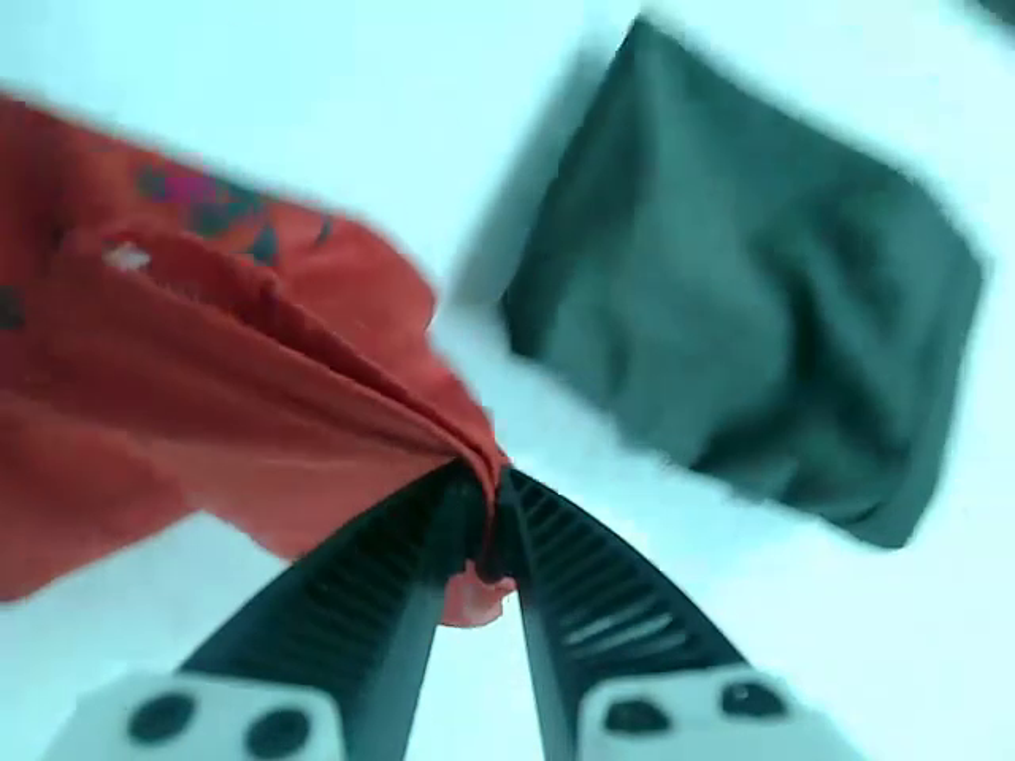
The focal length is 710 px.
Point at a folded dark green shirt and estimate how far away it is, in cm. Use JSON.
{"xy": [746, 317], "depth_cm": 25.5}
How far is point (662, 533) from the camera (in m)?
0.278
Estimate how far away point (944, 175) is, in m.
0.334
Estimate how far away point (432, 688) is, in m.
0.247
